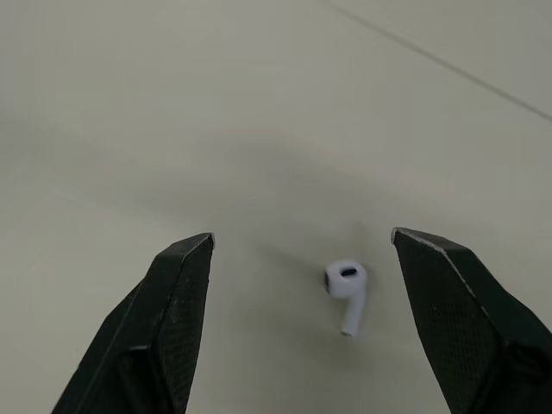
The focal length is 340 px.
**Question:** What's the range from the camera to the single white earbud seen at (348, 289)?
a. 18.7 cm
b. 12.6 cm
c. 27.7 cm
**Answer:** b

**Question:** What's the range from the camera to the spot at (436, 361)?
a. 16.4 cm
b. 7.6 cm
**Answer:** b

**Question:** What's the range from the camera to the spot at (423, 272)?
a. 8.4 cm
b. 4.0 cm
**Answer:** a

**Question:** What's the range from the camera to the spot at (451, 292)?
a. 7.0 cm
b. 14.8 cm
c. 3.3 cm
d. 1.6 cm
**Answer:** a

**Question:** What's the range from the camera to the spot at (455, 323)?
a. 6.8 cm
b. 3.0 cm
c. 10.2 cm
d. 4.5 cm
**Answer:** a

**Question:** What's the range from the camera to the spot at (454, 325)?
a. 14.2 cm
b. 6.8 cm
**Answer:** b

